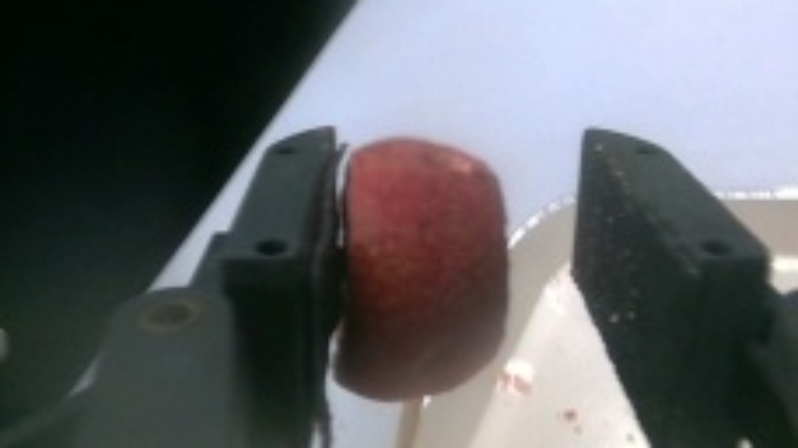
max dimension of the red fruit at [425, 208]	3 centimeters.
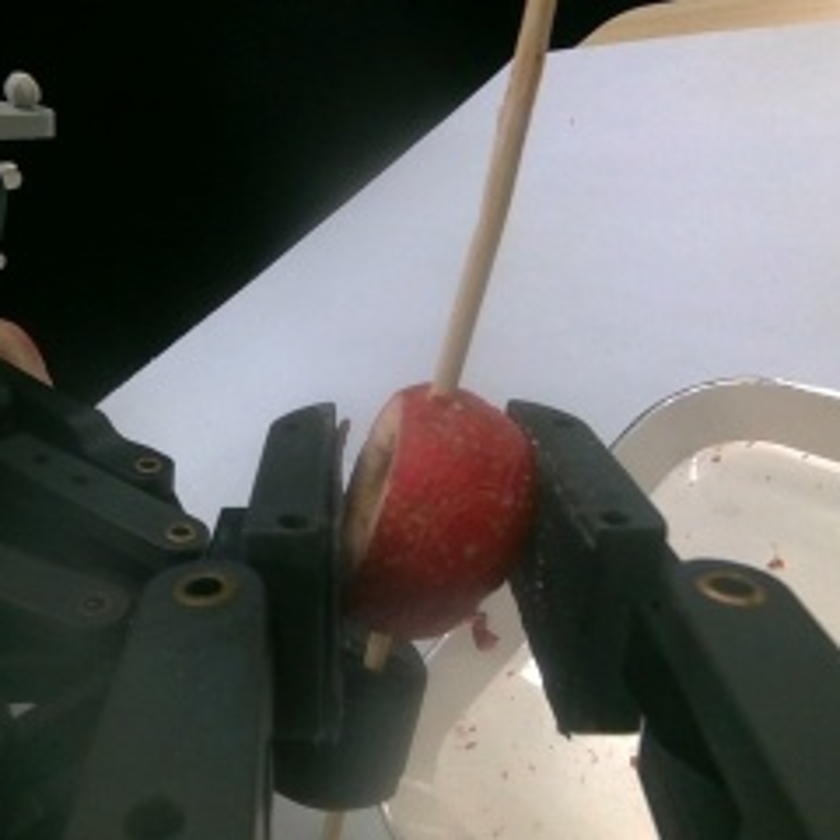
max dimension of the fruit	3 centimeters.
